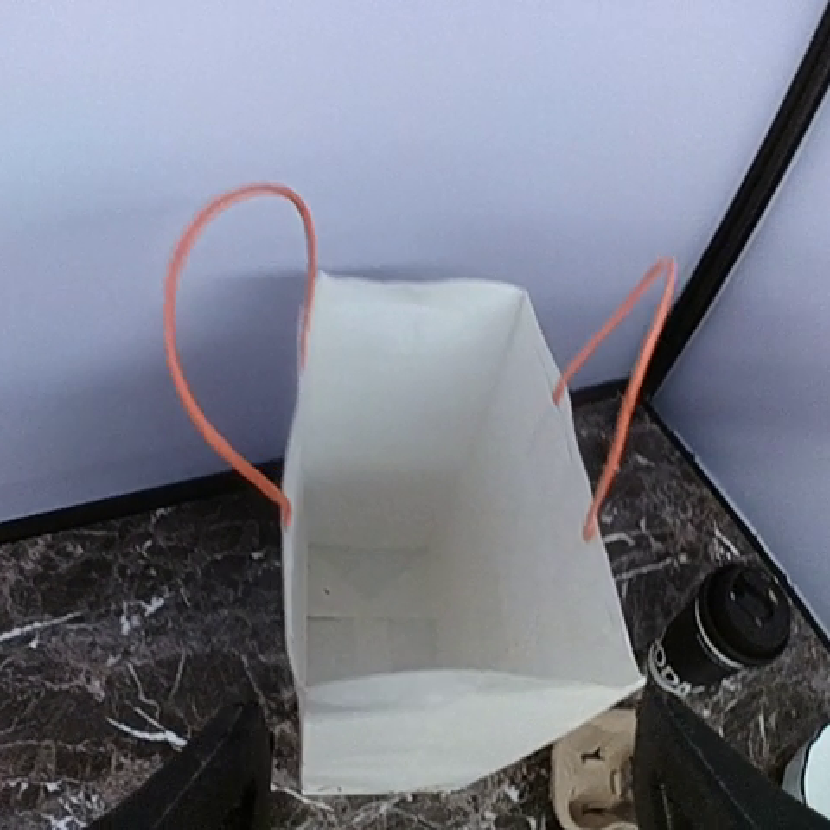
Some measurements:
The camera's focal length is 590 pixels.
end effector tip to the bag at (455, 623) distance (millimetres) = 319
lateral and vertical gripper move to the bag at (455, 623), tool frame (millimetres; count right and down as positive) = 8, 206
